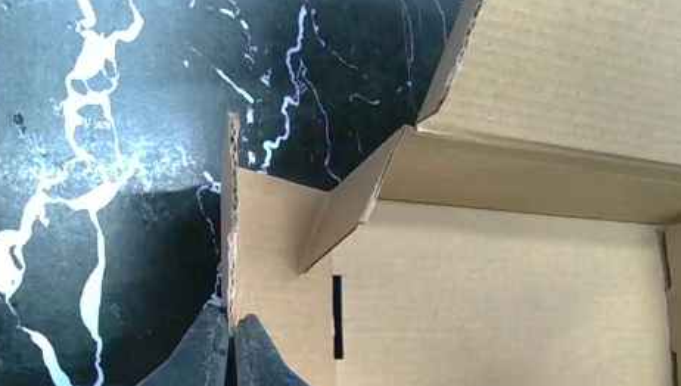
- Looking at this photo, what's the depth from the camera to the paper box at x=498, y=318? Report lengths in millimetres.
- It's 263 millimetres away.
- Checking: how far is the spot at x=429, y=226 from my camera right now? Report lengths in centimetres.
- 25.3 centimetres, roughly.
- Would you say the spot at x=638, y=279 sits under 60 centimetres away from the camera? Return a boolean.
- true
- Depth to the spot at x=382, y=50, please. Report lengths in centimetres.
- Maybe 25.7 centimetres.
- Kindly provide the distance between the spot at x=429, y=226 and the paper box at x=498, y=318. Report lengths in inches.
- I get 1.9 inches.
